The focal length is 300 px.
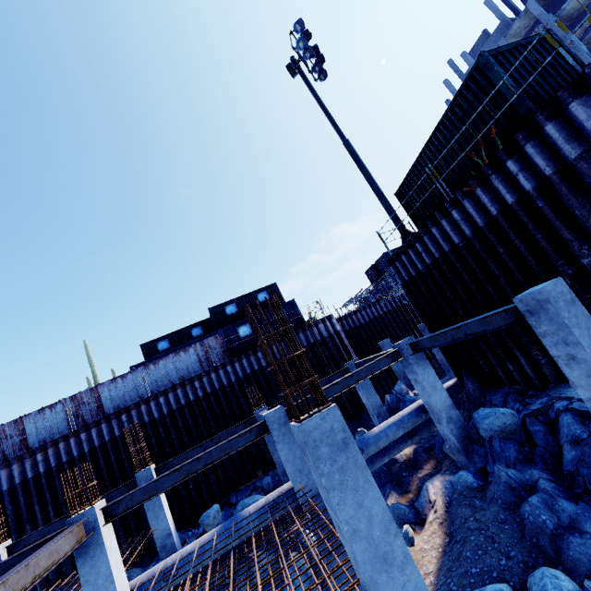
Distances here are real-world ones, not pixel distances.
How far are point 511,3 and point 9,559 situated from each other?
7085 centimetres

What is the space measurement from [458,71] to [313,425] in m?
64.7

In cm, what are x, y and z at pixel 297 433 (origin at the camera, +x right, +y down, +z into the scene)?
(3, 183, 392)

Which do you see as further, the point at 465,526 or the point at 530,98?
the point at 530,98

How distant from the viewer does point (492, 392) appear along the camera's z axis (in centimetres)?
999

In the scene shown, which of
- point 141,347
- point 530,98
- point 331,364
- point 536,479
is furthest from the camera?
point 141,347

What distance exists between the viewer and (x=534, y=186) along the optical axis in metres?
6.98

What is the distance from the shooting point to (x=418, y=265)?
36.9 feet

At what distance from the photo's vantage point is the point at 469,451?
911cm

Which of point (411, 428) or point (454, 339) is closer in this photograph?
point (454, 339)

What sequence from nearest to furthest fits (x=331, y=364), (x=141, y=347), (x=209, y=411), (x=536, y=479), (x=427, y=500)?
(x=536, y=479), (x=427, y=500), (x=209, y=411), (x=331, y=364), (x=141, y=347)

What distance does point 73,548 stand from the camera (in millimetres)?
6059

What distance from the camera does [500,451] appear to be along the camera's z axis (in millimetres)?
7848

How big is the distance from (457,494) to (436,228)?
7.84m

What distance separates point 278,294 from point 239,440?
58.1 ft

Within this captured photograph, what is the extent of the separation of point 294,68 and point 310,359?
16.1 m

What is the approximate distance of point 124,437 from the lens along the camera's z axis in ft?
51.9

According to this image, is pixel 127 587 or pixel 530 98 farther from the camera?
pixel 530 98

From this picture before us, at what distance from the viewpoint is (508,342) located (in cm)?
905

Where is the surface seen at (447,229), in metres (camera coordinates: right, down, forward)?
(4.89, -2.13, 9.52)

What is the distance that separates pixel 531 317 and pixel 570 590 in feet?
13.4

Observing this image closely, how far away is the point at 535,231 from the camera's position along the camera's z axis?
7.28 meters

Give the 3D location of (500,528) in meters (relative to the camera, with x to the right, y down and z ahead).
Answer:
(4.27, 4.85, 6.14)
